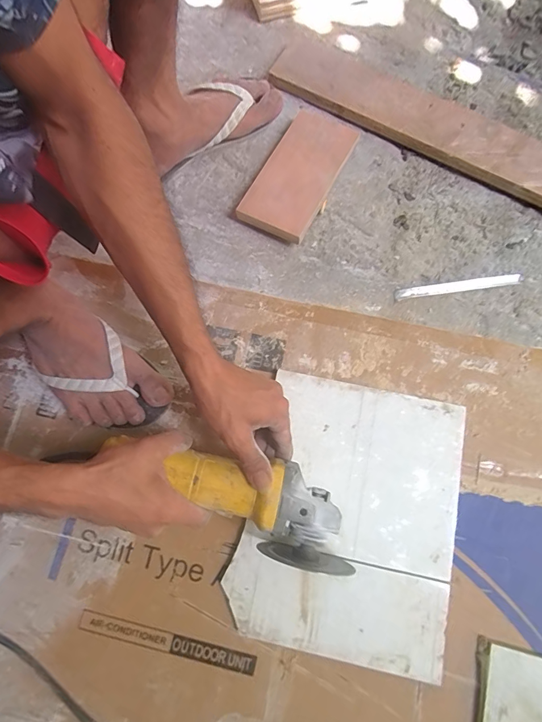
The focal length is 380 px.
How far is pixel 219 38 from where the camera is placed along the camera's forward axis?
65.6 cm

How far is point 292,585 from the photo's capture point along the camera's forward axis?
0.426 m

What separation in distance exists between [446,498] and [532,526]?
0.339 ft

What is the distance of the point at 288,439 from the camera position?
41.8 cm

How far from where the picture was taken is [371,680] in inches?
16.14

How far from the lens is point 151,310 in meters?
0.356

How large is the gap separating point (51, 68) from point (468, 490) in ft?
1.821

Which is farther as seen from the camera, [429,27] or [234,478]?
[429,27]

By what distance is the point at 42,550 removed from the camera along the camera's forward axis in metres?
0.449

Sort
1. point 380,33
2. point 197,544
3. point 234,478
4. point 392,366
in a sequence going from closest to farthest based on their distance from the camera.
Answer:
point 234,478 < point 197,544 < point 392,366 < point 380,33

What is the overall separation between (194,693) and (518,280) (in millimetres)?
653

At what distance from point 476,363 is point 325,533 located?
29.3 centimetres

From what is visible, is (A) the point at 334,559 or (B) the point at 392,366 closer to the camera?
(A) the point at 334,559

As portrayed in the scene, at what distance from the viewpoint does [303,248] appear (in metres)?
0.559

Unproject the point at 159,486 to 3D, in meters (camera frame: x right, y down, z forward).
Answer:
(-0.107, 0.120, 0.365)

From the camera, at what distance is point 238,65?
0.644 metres

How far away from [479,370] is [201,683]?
49.0 centimetres

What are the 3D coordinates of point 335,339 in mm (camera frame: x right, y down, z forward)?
(86, -28, 508)

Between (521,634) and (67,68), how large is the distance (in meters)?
0.665

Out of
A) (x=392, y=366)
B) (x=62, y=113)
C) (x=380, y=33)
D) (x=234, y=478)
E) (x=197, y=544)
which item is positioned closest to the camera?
(x=62, y=113)

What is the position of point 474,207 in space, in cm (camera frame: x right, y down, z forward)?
(30.4, -23.0, 57.2)

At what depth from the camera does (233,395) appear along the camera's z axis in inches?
14.53
